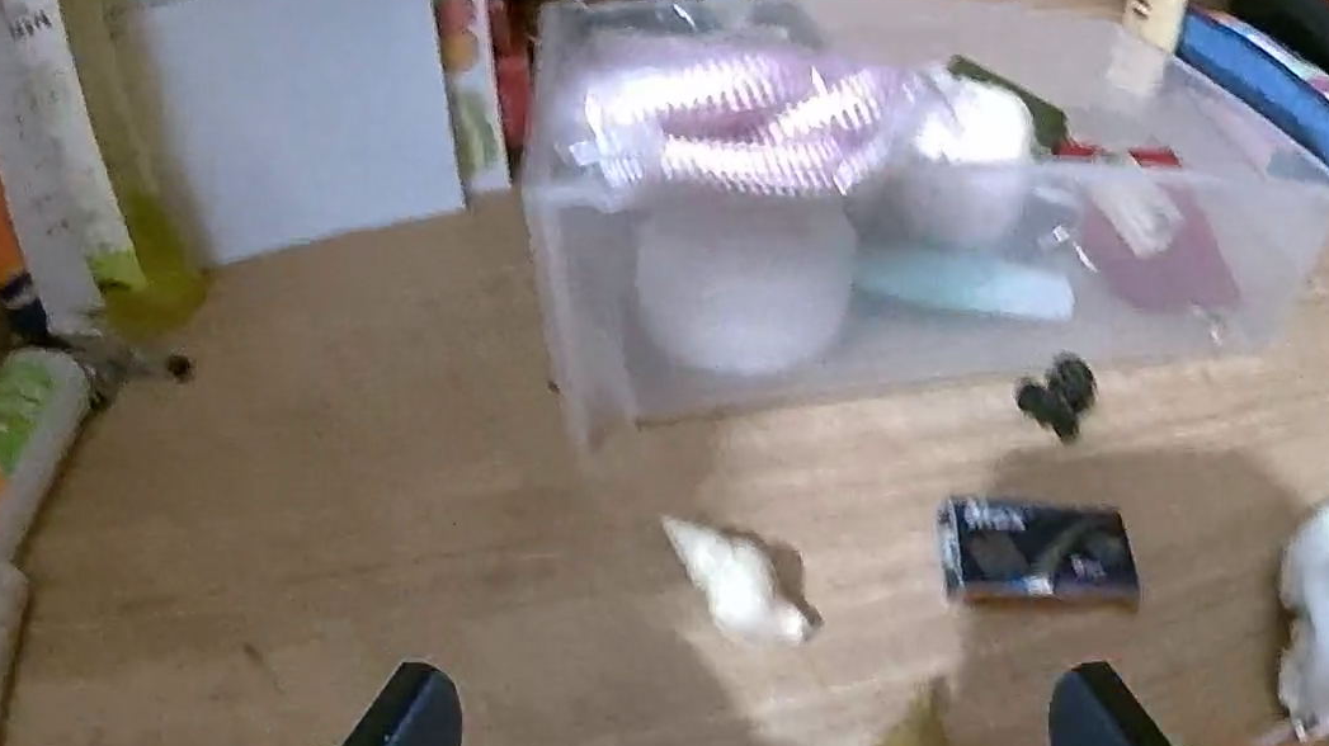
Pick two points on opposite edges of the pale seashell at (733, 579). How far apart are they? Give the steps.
Real size ≈ 1.7 cm
Endpoints: (705, 598), (768, 556)
Size in pixels = √((768 - 705)² + (598 - 556)²) = 76 px
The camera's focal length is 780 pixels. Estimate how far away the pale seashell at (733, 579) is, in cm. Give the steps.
Depth = focal length · real size / size in pixels = 780 · 1.7 / 76 = 17.4 cm
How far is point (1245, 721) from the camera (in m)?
0.154
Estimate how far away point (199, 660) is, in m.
0.156
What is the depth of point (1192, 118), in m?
0.265
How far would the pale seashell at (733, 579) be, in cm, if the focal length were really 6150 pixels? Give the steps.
Depth = focal length · real size / size in pixels = 6150 · 1.7 / 76 = 137.6 cm
